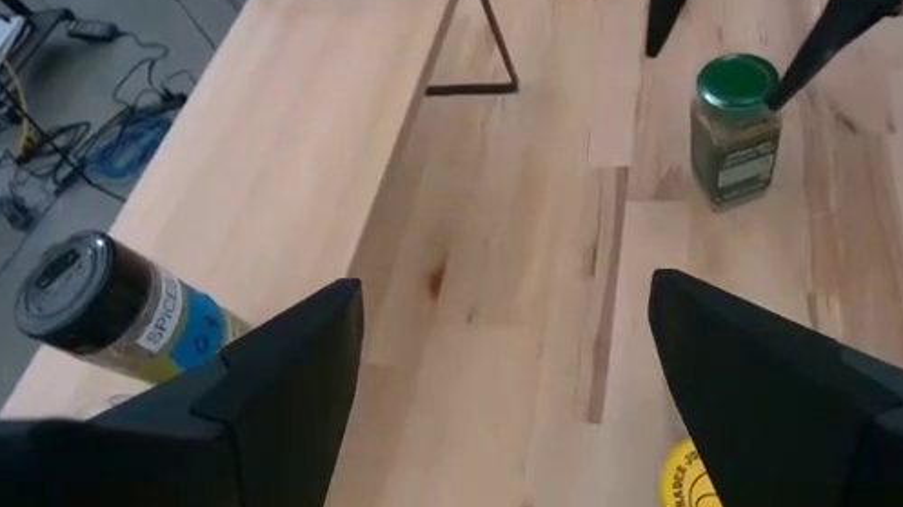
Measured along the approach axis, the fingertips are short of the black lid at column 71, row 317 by 8 centimeters.
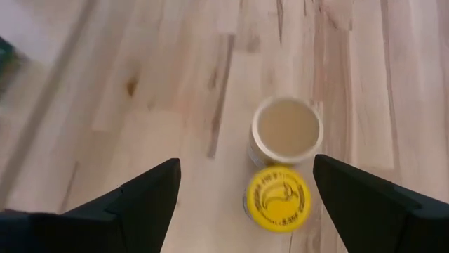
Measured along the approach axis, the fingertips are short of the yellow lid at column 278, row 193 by 5 centimeters.
